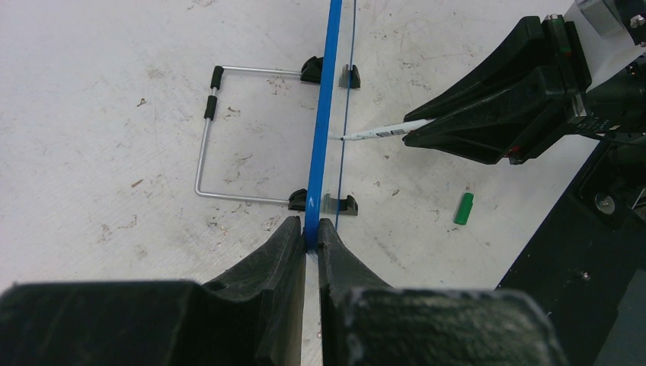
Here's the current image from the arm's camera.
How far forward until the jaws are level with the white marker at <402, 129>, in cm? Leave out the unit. 14.3
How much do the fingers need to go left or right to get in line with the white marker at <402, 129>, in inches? right 3.0
